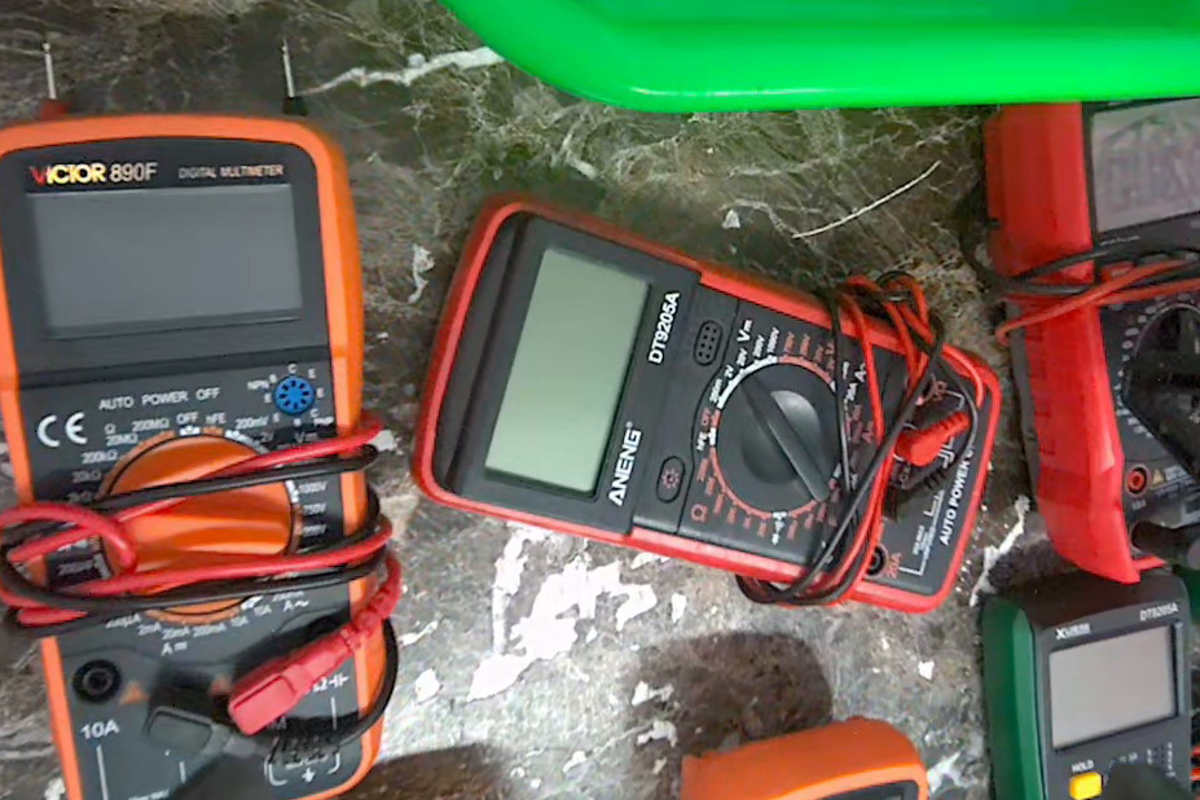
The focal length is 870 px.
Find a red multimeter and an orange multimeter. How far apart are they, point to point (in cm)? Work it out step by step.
Red multimeter: at (650, 403), depth ~ 25.7 cm
Orange multimeter: at (167, 263), depth ~ 20.6 cm
Offset in the image plane ~ 11.8 cm
Depth offset = 25.7 - 20.6 = 5.1 cm
Distance = sqrt(offset in the image plane**2 + depth offset**2) = sqrt(11.8**2 + 5.1**2) = 12.9 cm
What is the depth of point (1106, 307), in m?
0.292
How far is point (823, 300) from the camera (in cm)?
28.2
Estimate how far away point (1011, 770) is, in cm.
33.6
